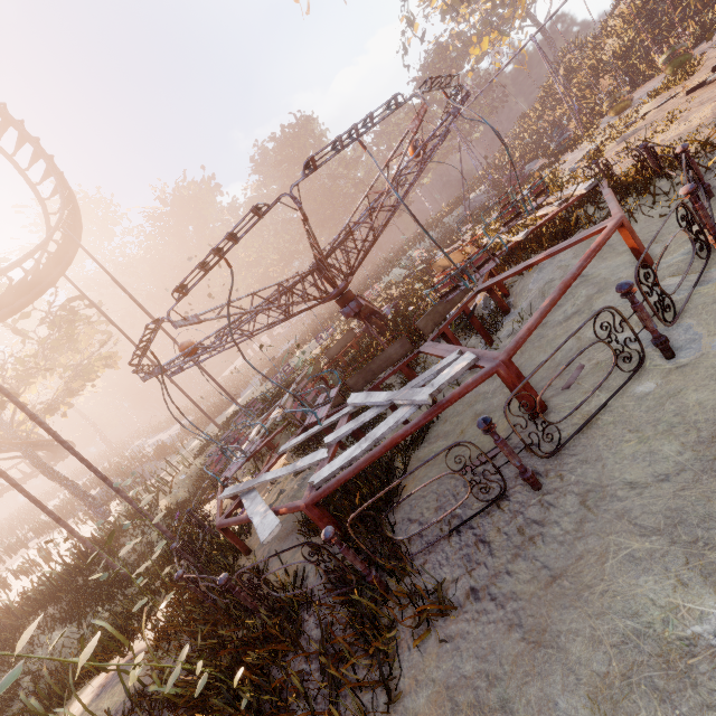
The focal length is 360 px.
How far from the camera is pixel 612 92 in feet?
75.0

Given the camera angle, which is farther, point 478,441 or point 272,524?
point 478,441

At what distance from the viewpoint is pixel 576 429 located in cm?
383

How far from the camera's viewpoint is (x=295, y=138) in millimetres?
57781

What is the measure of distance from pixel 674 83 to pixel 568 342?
17476 mm

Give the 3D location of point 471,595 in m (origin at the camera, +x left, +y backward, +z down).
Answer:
(-1.00, -3.16, 2.10)

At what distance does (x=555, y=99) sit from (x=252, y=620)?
137 ft

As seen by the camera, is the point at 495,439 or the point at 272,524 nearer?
the point at 495,439

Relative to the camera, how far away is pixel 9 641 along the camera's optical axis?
10258 mm

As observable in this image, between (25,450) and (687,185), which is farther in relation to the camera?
(25,450)

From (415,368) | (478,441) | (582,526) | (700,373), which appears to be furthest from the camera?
(415,368)

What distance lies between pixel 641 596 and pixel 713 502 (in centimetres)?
84

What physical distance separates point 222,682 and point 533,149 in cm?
3953

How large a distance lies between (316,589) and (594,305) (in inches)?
227

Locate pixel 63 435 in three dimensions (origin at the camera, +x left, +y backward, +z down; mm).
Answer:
(63508, -77125, 16751)

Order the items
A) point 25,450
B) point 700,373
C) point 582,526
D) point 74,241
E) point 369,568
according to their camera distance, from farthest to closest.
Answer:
point 25,450 → point 74,241 → point 369,568 → point 700,373 → point 582,526

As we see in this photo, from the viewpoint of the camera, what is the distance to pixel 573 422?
12.9 feet

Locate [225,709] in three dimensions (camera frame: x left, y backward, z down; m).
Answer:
(1.51, -4.09, 4.02)

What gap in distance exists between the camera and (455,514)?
4082mm

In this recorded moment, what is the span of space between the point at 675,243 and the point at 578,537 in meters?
4.98

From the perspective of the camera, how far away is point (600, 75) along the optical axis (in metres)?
24.6

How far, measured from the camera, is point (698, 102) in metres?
9.35

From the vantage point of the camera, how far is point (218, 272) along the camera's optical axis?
2581 inches
